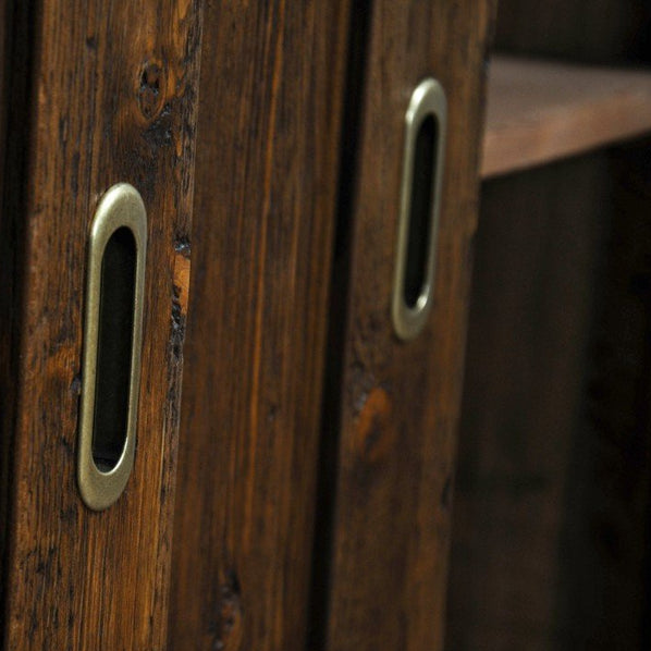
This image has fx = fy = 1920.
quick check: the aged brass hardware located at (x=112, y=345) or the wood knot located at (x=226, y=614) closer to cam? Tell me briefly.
The aged brass hardware is in front.
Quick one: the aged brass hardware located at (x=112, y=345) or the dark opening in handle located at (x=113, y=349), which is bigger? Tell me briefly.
bigger is the aged brass hardware
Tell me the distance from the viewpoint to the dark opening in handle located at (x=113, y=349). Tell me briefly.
68.5 cm or so.
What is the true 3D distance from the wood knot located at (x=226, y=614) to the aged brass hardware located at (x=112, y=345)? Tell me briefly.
Somewhere around 16.2 cm.
